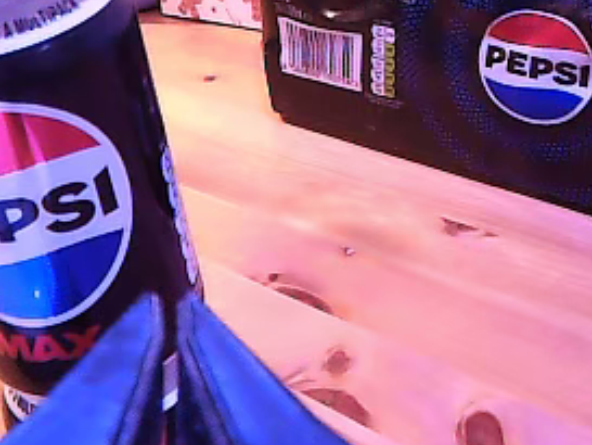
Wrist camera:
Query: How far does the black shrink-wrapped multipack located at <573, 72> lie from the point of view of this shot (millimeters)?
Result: 472 millimetres
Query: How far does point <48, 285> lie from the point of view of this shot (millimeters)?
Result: 233 millimetres
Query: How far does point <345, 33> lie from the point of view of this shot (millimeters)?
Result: 550 millimetres
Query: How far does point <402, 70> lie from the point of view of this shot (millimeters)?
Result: 536 millimetres
